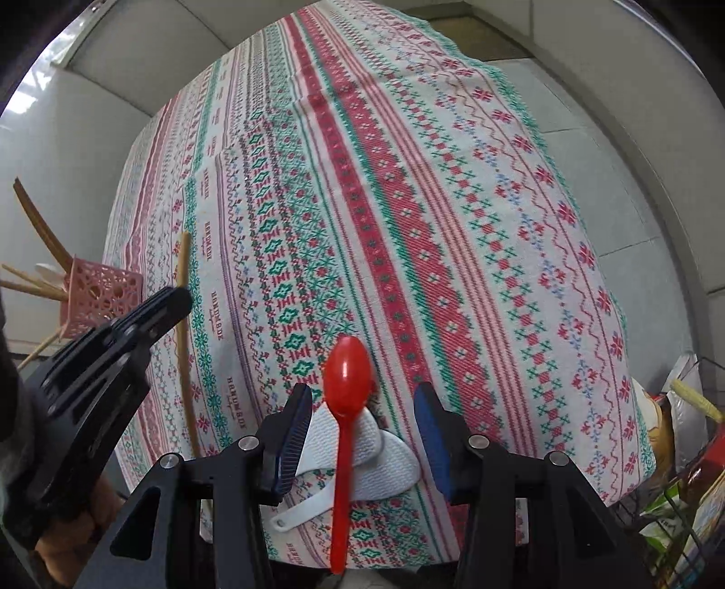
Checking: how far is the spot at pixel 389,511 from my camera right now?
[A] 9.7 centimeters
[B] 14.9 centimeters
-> B
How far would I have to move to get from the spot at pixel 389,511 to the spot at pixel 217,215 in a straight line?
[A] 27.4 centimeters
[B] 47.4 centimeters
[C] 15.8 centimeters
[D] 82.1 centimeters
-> A
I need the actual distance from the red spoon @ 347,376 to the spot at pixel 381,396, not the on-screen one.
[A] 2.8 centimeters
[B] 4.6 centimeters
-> A
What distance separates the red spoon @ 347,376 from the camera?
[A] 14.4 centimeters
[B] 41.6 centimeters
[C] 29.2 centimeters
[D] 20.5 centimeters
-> A
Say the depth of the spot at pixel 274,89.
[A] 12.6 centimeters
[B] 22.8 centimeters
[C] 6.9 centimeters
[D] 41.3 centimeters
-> B
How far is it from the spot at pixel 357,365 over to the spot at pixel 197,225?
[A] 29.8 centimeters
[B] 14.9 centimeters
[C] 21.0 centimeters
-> C
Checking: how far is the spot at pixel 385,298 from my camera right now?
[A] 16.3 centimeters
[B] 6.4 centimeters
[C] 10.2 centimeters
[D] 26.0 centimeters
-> A
